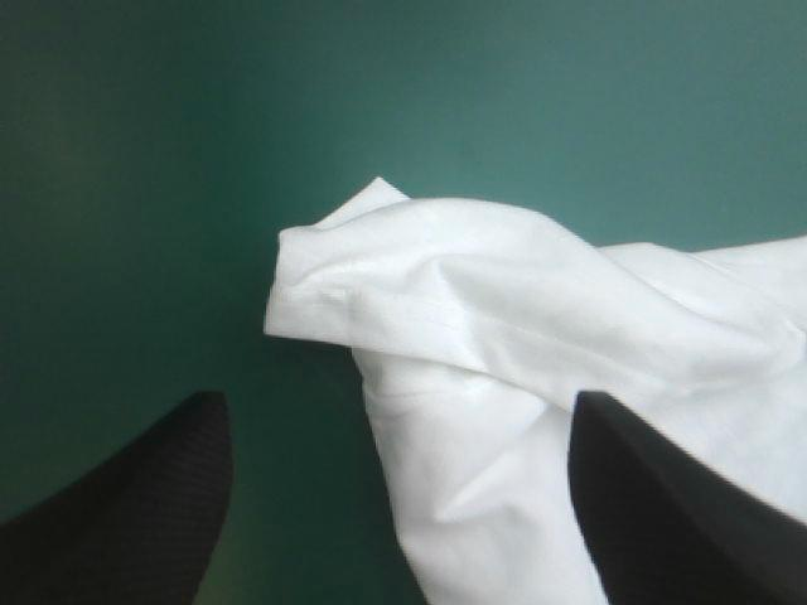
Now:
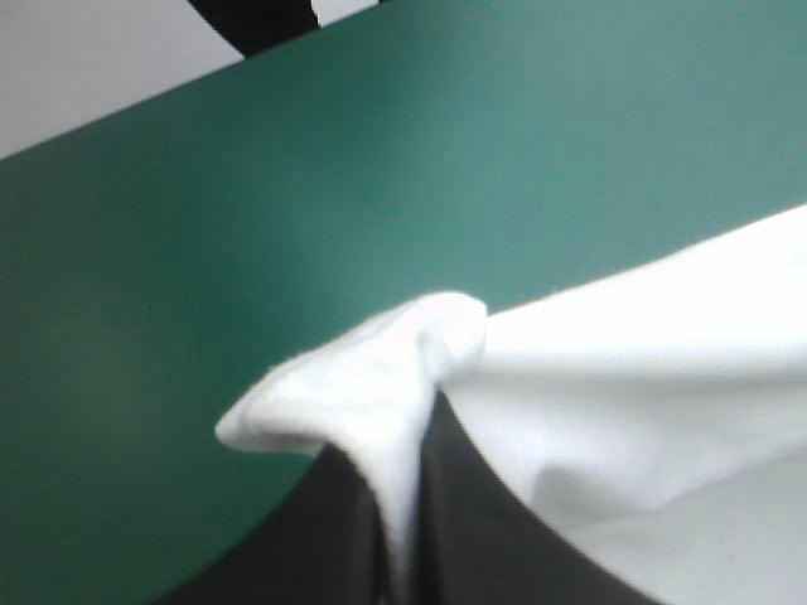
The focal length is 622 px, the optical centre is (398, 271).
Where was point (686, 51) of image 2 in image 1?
out of view
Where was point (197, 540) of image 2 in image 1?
out of view
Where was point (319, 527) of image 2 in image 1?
on the gripper
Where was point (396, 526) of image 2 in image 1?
moved
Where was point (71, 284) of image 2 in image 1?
out of view
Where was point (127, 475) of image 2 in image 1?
out of view
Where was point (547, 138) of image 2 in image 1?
[783, 142]
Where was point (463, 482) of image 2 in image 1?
on the gripper
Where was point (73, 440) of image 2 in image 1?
out of view
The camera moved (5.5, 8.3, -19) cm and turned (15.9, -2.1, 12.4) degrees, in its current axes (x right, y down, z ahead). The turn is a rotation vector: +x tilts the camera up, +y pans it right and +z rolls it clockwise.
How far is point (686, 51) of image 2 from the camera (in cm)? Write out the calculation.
In image 1: out of view, so can't triangulate
Depth ≈ 46.8 cm
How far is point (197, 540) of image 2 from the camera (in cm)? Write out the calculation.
In image 1: out of view, so can't triangulate
Depth ≈ 36.8 cm
